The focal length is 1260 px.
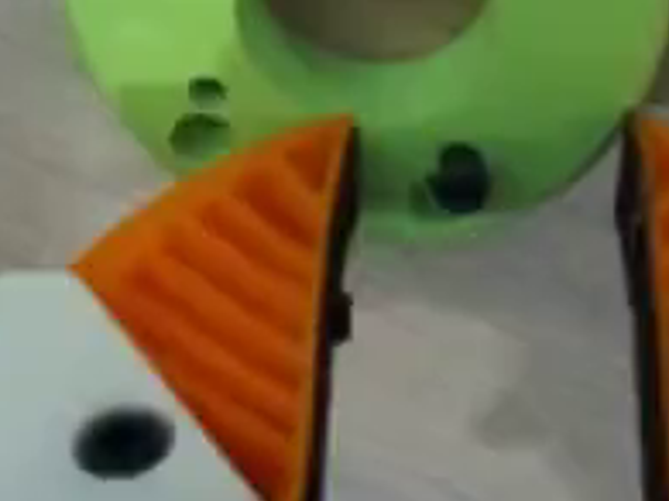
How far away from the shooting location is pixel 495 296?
0.780 ft

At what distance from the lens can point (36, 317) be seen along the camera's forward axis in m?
0.151

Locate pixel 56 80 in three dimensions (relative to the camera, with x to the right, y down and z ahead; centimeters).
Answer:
(-4.7, -2.9, 21.7)

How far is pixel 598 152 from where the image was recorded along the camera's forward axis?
0.656 ft

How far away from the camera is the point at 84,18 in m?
0.194

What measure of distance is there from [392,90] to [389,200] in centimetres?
1.9

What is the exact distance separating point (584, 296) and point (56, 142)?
0.100 m

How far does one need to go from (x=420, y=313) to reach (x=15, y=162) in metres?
0.079

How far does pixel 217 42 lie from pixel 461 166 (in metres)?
0.044

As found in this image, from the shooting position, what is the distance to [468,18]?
19.3 centimetres

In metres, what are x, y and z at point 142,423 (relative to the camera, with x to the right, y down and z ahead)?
(-0.020, 0.018, 0.138)

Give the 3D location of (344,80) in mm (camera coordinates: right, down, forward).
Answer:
(2, -28, 203)

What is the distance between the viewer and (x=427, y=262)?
0.234 m

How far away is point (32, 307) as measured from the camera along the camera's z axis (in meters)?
0.152

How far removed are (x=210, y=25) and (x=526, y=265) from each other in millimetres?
76

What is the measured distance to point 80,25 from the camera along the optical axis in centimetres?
19.4

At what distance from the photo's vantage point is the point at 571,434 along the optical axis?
0.259 meters
